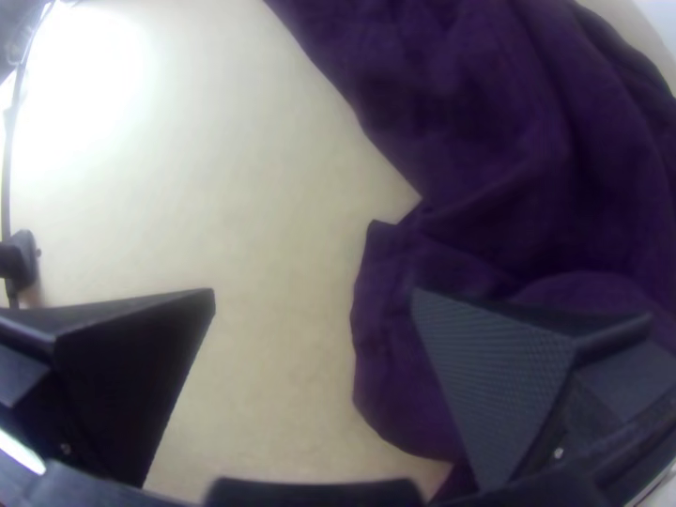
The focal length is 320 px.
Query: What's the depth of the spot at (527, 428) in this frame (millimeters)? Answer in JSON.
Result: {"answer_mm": 52}
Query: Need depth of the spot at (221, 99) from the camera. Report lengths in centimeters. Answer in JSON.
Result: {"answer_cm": 16.9}
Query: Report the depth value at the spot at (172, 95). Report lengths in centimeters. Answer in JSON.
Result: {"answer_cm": 17.0}
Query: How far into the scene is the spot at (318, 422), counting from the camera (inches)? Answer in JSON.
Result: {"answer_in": 6.0}
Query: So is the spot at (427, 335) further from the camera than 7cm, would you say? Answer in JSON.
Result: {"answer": true}
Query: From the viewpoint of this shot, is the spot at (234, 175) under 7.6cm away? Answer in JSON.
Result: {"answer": false}
